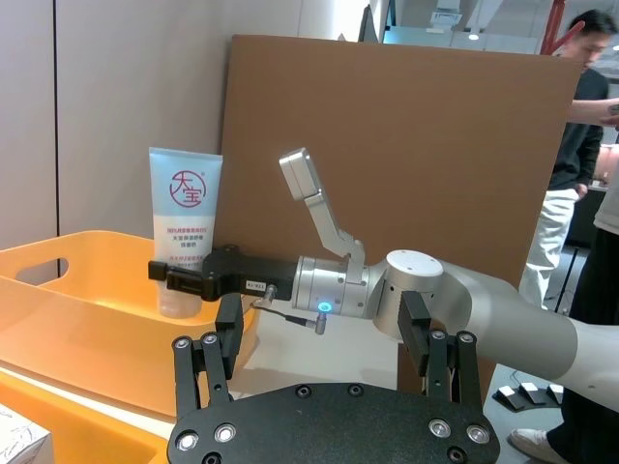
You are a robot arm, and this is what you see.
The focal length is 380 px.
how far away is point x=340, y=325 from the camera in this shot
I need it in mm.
656 millimetres
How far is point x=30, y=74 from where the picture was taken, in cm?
45.2 centimetres
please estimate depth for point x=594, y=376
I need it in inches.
14.5 inches
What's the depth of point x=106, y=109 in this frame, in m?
0.577 metres
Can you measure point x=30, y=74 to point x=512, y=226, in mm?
830 millimetres
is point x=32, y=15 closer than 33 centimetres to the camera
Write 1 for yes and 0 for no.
0
